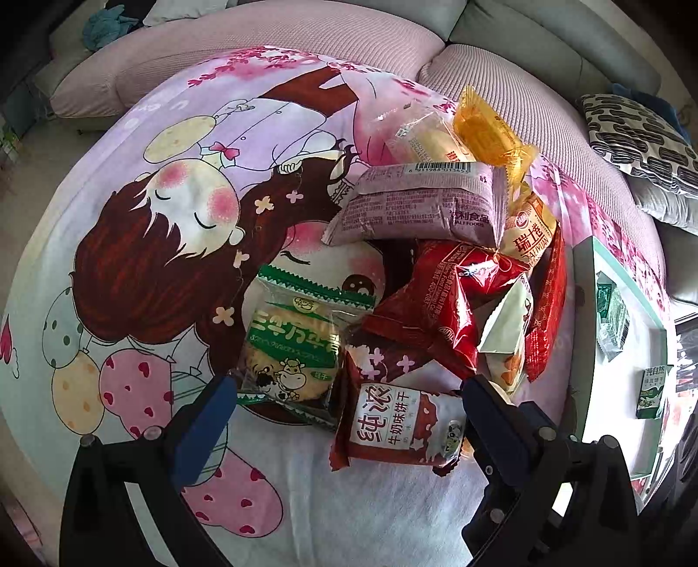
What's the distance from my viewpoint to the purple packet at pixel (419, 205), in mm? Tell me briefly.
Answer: Close to 126 millimetres.
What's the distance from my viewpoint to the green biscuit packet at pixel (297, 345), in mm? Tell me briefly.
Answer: Close to 126 millimetres.
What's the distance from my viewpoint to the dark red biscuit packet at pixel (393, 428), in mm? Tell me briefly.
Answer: Close to 116 millimetres.
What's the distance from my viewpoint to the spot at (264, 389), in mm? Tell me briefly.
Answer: Close to 117 millimetres.
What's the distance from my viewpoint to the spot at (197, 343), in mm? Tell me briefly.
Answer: Close to 134 millimetres.
